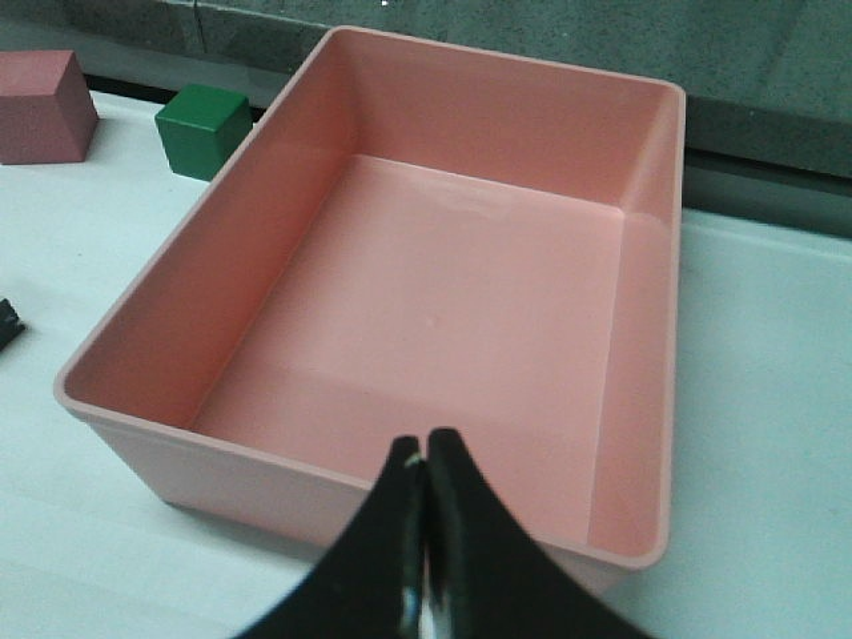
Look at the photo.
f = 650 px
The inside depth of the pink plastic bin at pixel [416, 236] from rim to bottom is 9.7 cm.
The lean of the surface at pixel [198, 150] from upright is 2 degrees.
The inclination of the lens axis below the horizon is 51 degrees.
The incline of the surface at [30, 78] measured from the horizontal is 2 degrees.
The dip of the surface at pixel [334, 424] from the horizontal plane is 0 degrees.
